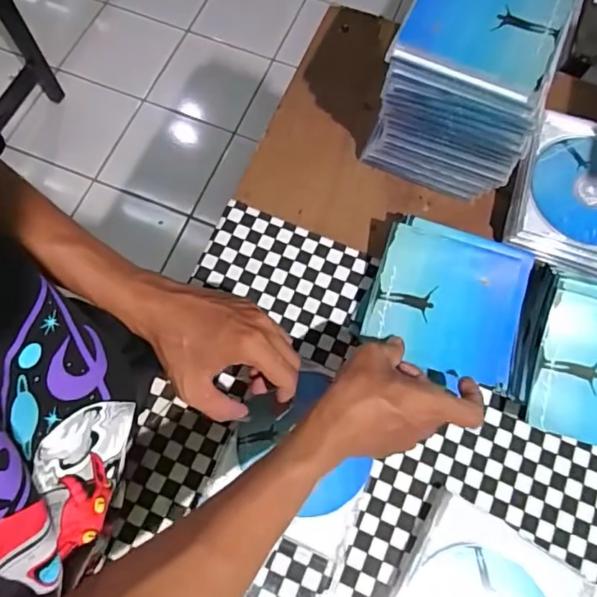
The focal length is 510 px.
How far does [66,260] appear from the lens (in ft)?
1.186

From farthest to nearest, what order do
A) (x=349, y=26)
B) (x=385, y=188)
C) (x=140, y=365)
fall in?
1. (x=349, y=26)
2. (x=385, y=188)
3. (x=140, y=365)

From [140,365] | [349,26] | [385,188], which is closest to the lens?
[140,365]

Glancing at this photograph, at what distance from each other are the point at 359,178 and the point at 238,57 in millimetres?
1319

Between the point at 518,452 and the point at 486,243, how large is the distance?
0.184m

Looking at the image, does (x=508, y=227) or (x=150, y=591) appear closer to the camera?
(x=150, y=591)

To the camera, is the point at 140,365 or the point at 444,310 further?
the point at 444,310

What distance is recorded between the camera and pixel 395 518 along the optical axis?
0.449 m

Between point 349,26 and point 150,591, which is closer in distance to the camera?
point 150,591

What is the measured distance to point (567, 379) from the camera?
17.87 inches

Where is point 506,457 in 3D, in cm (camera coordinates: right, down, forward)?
(17.9, 13.6, 46.8)

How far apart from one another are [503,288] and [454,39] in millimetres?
220

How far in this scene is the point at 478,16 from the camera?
417 mm

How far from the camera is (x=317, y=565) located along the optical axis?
0.433 m

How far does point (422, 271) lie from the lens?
18.77 inches

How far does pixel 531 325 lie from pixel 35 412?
40.1 centimetres

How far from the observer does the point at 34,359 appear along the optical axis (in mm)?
265

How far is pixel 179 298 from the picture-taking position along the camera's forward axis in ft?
1.265

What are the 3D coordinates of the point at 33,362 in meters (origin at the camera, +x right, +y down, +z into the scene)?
(-0.138, 0.033, 0.265)

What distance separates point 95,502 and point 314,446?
0.462ft

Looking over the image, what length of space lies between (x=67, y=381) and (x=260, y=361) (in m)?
0.135

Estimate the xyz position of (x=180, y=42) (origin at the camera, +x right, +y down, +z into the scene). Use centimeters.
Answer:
(-40.1, -87.1, 165.7)

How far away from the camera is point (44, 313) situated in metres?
0.263
